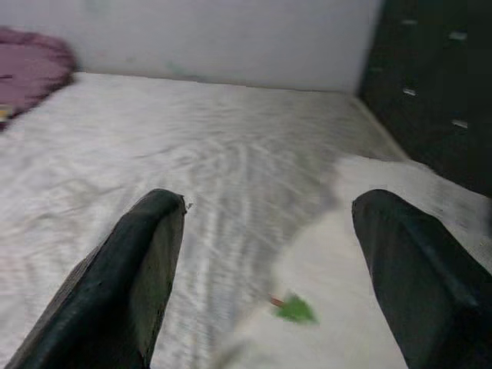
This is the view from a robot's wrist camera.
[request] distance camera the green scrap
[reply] about 36.3 centimeters
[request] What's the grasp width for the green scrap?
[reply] about 4.2 centimeters
